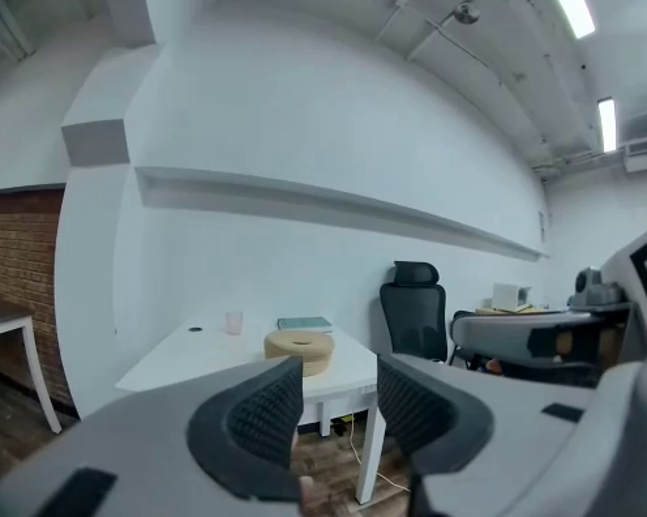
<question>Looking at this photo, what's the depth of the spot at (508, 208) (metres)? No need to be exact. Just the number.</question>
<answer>1.7</answer>
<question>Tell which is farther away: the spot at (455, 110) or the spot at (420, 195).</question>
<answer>spot at (455, 110)</answer>
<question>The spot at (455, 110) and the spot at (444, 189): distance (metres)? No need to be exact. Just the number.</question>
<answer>1.1</answer>
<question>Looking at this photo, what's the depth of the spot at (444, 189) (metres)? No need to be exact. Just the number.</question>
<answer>1.3</answer>
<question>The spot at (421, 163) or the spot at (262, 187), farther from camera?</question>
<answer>spot at (421, 163)</answer>
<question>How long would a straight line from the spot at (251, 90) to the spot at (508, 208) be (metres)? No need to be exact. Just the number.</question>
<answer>2.8</answer>
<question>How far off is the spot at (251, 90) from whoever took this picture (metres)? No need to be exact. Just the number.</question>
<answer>0.9</answer>
